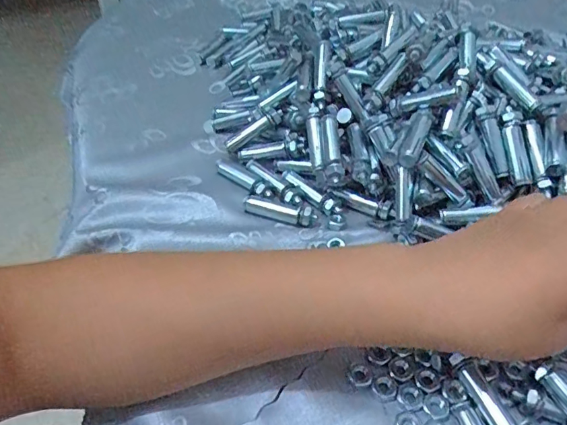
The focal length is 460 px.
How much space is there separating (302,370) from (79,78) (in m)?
0.35

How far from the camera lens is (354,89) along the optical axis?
0.35 m

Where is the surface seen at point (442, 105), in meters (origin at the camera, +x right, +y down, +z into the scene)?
(0.112, -0.075, 0.325)

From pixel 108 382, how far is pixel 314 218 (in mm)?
166

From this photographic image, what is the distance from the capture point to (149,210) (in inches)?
13.22

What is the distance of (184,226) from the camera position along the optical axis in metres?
0.33

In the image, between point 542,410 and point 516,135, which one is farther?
point 516,135

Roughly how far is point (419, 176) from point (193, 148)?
0.18m

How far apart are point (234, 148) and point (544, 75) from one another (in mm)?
247

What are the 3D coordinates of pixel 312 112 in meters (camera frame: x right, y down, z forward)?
(0.022, -0.075, 0.348)

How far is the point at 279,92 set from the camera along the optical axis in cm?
37.8

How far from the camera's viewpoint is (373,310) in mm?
207

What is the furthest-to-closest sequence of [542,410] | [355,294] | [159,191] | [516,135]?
[159,191], [516,135], [542,410], [355,294]

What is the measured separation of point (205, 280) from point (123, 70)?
0.26 m

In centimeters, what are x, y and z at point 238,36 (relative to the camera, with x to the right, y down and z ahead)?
(-4.7, -18.5, 48.5)

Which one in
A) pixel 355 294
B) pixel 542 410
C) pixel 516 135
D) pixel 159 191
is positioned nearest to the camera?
pixel 355 294

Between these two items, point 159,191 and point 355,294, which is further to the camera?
point 159,191

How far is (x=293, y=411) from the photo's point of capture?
246 millimetres

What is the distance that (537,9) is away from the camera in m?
0.56

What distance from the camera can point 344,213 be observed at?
1.089ft

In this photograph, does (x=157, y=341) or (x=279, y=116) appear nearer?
(x=157, y=341)

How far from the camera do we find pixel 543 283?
20.2 cm

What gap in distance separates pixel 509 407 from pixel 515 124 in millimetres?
181
